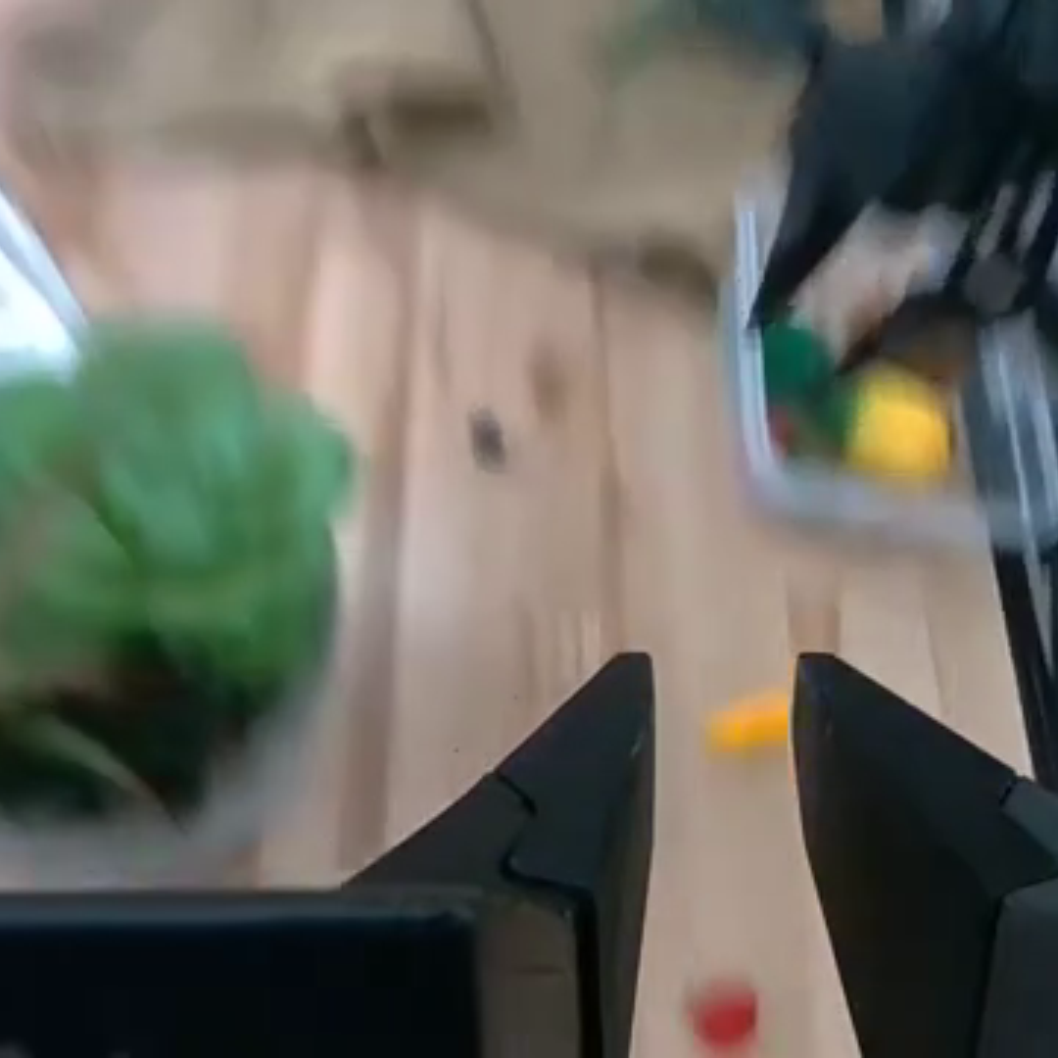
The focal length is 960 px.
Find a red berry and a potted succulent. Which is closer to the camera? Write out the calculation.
Red berry: pixel (721, 1009), depth ≈ 37.9 cm
Potted succulent: pixel (42, 598), depth ≈ 19.9 cm
Compare the depths: 19.9 < 37.9
Closer: potted succulent
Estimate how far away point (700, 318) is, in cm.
51.2
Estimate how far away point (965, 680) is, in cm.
48.7
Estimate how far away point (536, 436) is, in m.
0.45
